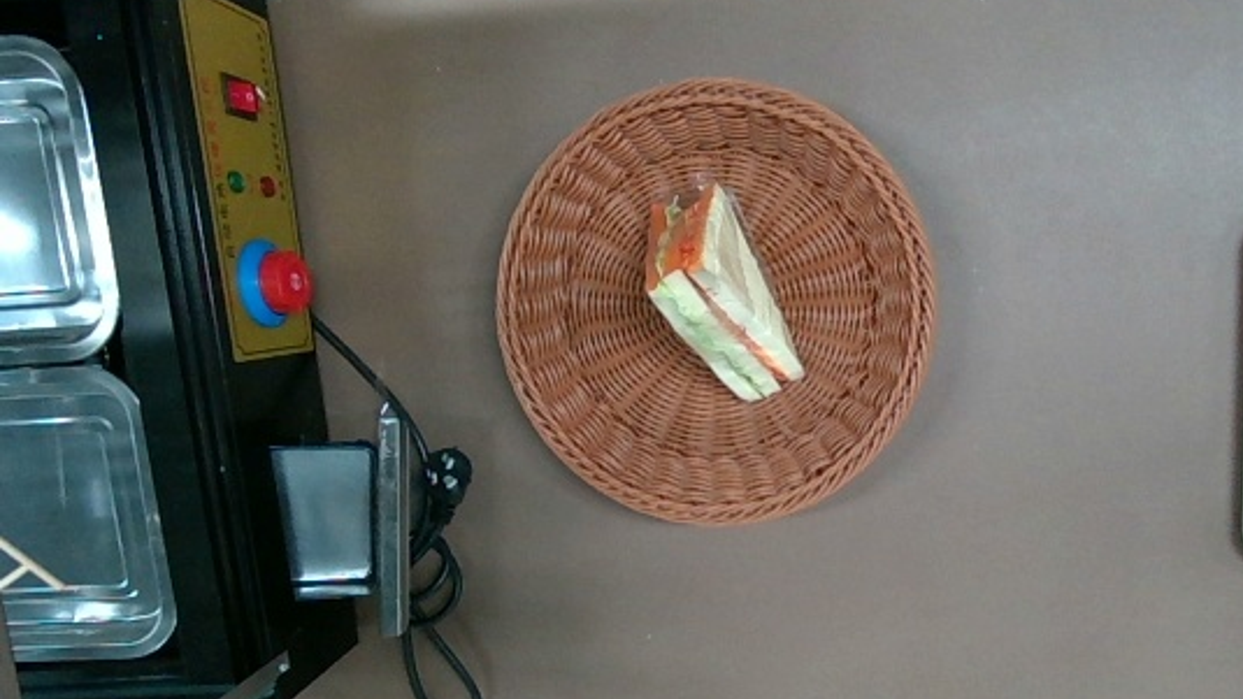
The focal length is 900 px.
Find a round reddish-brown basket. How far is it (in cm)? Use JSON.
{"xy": [621, 400], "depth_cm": 64.6}
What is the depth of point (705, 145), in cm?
60.9
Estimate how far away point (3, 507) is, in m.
0.581
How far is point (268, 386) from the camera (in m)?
0.594
